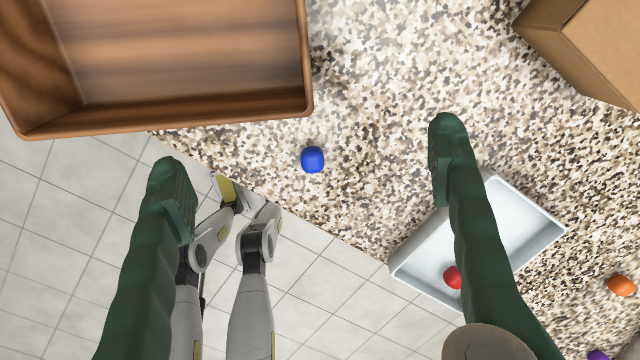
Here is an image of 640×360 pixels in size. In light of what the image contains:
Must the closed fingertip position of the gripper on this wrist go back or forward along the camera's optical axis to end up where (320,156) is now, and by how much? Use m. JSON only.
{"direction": "forward", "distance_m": 0.176}

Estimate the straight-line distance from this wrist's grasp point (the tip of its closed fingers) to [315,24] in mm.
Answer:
196

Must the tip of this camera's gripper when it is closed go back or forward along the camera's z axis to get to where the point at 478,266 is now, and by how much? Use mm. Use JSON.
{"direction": "back", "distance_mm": 89}

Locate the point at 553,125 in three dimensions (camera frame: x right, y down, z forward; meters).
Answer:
(0.263, -0.061, 0.372)

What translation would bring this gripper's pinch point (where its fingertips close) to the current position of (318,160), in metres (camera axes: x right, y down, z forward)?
(0.005, -0.011, 0.176)

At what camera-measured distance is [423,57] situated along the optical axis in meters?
0.33

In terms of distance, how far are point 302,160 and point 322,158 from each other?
0.85 inches

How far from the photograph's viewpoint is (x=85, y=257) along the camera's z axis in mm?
1563

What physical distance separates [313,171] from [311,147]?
1.04 inches

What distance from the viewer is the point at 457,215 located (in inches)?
4.29

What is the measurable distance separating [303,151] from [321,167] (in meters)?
0.03

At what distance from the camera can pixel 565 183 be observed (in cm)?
40.8

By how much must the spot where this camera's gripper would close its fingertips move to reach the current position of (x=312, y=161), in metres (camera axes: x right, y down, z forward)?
(-0.001, -0.010, 0.175)

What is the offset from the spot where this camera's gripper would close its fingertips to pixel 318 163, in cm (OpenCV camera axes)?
(0.5, -0.8, 17.7)

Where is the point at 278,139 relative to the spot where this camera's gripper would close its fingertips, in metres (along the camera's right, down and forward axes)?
(-0.040, -0.035, 0.192)

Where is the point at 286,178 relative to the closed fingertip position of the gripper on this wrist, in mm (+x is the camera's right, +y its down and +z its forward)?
(-33, 8, 215)

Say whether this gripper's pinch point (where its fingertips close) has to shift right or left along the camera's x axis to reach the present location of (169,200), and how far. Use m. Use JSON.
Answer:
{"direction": "left", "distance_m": 0.057}

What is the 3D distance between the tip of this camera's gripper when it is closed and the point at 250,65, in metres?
0.19

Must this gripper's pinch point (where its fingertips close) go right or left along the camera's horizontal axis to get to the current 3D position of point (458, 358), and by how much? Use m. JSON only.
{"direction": "right", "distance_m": 0.034}

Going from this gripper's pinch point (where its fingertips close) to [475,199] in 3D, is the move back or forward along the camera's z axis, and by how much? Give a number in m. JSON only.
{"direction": "back", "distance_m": 0.064}
